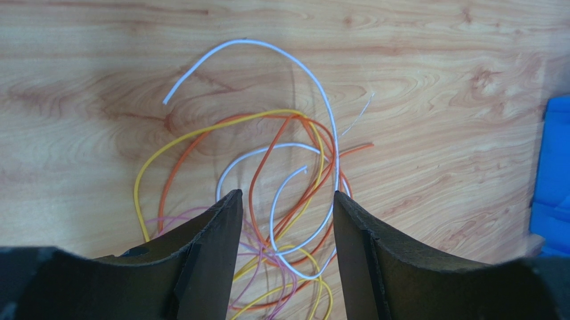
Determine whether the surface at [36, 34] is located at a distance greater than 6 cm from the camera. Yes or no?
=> yes
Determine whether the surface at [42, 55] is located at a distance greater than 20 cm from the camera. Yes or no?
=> no
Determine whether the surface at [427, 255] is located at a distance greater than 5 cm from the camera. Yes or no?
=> yes
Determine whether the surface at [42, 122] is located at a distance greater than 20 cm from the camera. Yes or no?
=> no
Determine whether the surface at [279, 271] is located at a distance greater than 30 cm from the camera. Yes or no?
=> no
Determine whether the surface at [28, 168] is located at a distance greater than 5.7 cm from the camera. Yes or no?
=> yes
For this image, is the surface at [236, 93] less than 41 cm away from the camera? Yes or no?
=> yes
